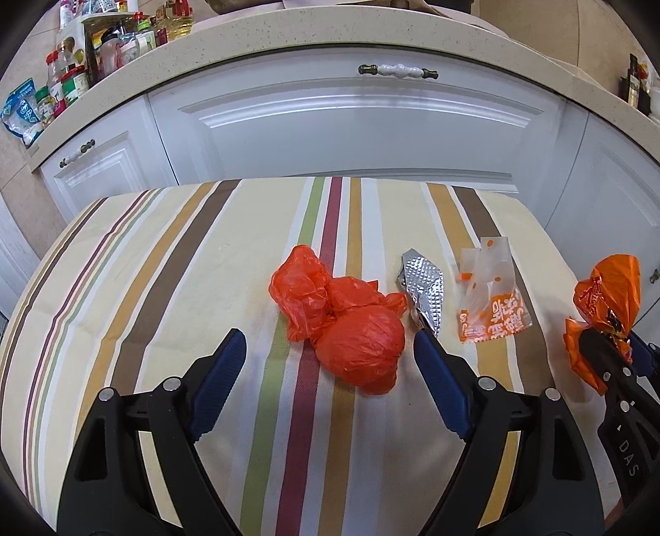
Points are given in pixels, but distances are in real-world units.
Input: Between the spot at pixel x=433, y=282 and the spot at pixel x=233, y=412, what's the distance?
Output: 0.148 metres
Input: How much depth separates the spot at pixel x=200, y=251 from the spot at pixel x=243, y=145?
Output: 0.151 metres
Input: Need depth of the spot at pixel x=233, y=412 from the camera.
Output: 0.121 metres
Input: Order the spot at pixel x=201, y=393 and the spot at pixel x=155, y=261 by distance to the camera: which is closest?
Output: the spot at pixel x=201, y=393
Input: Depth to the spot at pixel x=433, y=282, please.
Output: 0.158 metres
